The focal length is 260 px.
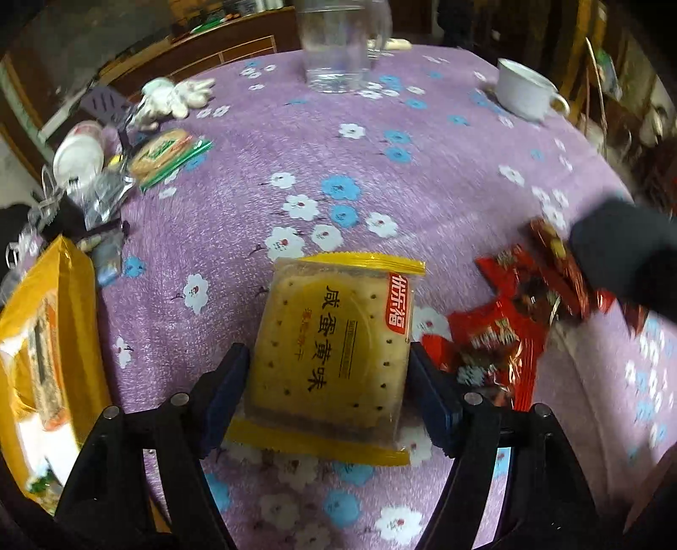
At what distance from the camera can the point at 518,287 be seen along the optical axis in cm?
11.7

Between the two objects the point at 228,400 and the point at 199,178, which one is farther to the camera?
the point at 199,178

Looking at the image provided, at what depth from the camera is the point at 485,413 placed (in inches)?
2.46

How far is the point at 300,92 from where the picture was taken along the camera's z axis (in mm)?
254

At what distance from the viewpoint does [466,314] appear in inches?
4.79

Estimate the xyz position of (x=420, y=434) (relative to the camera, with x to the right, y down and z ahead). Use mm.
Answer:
(45, 75, 101)

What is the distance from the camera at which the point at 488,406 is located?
65mm

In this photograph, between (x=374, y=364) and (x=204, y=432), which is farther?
(x=374, y=364)

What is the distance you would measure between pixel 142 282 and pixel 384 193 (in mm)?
179

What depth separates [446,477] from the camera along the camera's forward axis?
0.089 metres

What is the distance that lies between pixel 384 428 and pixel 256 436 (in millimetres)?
53

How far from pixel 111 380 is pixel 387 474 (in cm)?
17.6

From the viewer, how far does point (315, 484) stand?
9.4cm

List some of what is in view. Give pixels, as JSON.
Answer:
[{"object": "glass jug", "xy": [339, 42]}, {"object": "red packets", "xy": [559, 262]}]

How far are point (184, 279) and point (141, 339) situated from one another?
0.159 feet

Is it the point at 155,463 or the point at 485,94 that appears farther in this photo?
the point at 485,94

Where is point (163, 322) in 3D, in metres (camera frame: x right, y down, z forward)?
(-0.098, 0.028, 0.135)

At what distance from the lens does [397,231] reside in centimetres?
15.2
